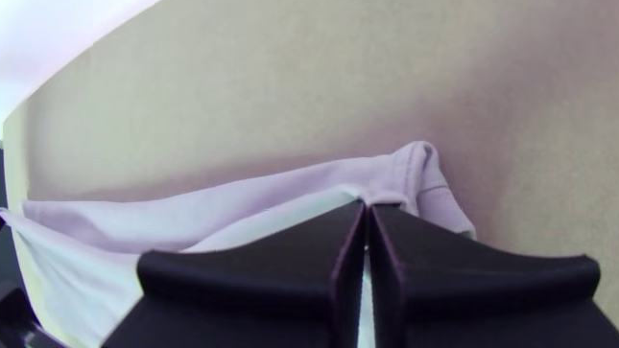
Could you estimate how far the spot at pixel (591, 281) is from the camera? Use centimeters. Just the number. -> 3.4
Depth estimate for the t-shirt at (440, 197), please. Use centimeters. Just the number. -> 12.2
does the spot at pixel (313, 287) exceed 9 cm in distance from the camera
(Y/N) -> N
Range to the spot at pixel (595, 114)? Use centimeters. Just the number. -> 9.7
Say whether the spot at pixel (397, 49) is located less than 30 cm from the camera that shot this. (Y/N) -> Y
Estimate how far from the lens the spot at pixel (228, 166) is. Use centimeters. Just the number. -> 17.9
